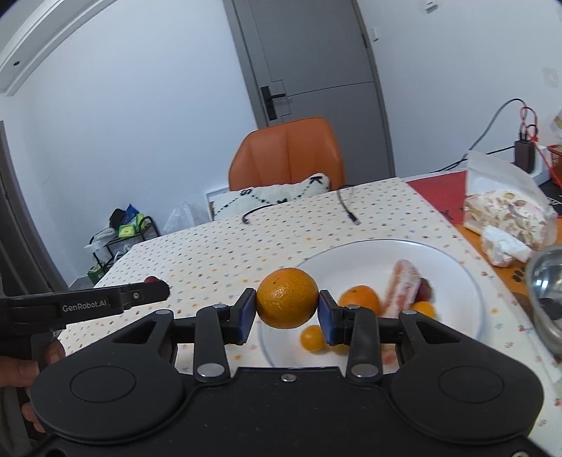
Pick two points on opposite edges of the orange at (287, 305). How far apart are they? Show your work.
True span ≈ 3.1 cm
Endpoints: (287, 268), (287, 329)
Span in pixels = 329 - 268 = 61 px
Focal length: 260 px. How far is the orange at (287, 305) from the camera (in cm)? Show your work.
Distance from the camera = focal length · true span / span in pixels = 260 · 3.1 / 61 = 13.2 cm
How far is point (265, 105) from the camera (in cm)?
158.8
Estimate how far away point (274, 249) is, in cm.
43.1
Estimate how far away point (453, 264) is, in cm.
22.8
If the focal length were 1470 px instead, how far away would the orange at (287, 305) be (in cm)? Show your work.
Distance from the camera = focal length · true span / span in pixels = 1470 · 3.1 / 61 = 74.7 cm
